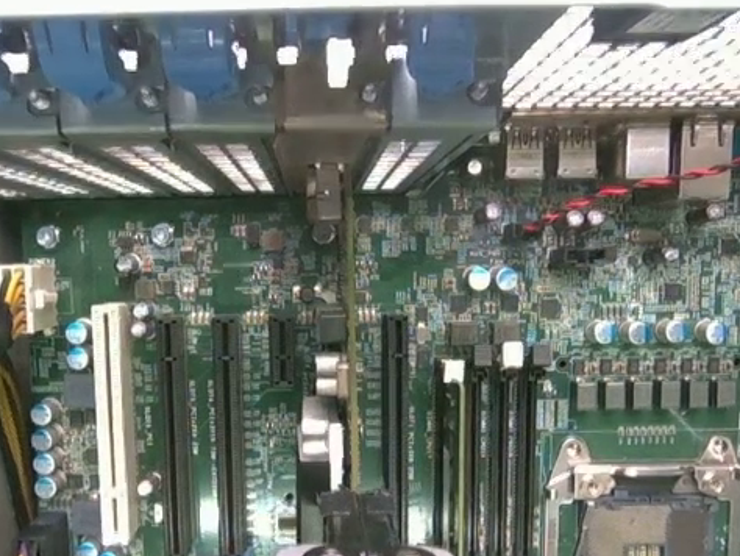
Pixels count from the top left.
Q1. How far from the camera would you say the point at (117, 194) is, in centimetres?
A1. 20.5 centimetres.

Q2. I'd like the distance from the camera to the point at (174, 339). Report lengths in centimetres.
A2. 21.7 centimetres.

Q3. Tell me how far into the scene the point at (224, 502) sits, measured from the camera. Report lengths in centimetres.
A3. 22.1 centimetres.

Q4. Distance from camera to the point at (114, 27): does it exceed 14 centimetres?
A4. No.

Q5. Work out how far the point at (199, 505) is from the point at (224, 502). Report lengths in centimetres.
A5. 1.0 centimetres.

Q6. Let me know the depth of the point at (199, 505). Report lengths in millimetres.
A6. 222 millimetres.

